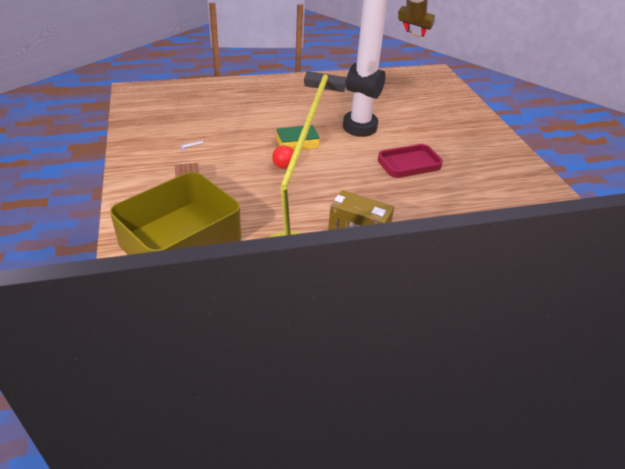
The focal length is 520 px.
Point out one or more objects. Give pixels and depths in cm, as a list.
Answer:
- tray [409, 160]: 141.7 cm
- bin [176, 216]: 119.1 cm
- box [358, 211]: 111.9 cm
- sponge [293, 137]: 141.7 cm

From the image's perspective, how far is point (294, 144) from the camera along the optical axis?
1.417 meters

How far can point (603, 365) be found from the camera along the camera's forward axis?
87.0 cm

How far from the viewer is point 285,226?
3.319ft

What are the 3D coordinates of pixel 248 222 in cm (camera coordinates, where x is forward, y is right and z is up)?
(119.4, -14.6, 2.8)

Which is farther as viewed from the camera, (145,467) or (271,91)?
(271,91)

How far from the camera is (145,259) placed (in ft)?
1.617

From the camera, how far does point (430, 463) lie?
38.30 inches

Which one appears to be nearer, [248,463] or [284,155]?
[248,463]

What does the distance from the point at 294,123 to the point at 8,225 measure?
5.075 feet

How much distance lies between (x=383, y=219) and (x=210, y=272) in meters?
0.648

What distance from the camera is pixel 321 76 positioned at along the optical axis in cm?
113.3

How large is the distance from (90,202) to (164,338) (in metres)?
2.130

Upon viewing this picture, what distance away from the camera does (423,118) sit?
1604mm

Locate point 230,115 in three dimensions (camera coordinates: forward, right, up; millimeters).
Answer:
(1557, -244, 356)

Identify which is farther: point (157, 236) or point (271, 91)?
point (271, 91)

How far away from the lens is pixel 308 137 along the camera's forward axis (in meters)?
1.418

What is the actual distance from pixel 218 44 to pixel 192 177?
1390 millimetres
